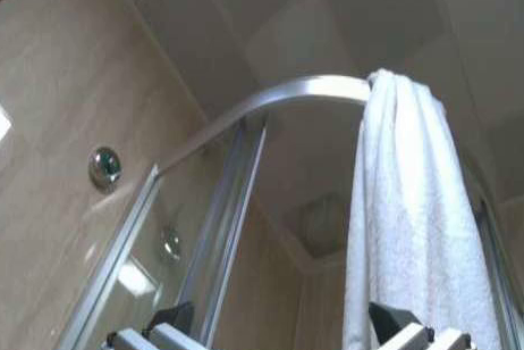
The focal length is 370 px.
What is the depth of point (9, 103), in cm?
90.0
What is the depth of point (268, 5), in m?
1.190
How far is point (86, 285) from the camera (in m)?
0.936
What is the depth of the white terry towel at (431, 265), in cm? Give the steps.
True size ≈ 20.3 cm
Edge pixels: (346, 281), (483, 257)
Size in the image = √((483 − 346)² + (281 − 257)²) = 139 px
Distance from the camera = focal length × true size ÷ size in the image = 370 × 20.3 ÷ 139 = 54.0 cm
